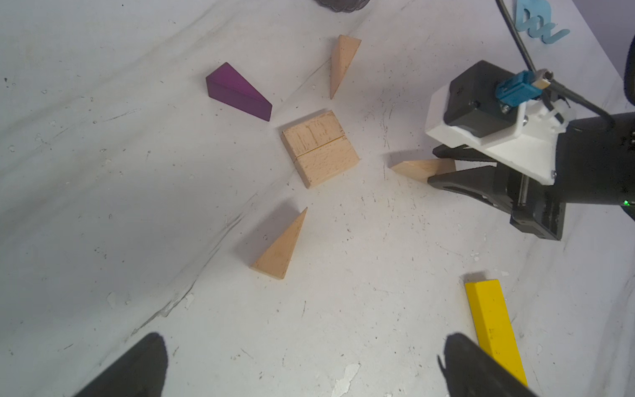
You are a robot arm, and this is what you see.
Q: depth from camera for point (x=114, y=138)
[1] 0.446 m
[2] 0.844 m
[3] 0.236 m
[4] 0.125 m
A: 3
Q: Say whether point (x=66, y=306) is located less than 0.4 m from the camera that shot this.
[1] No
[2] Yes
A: 2
